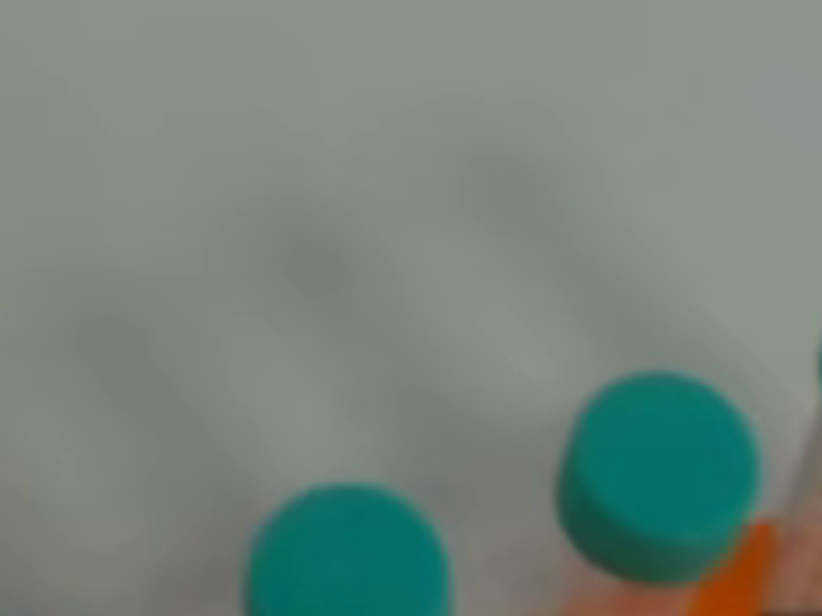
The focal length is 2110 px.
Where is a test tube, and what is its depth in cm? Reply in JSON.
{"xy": [659, 470], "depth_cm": 22.0}
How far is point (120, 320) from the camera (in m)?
0.359
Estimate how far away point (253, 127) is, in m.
0.389
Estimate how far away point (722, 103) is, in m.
0.403
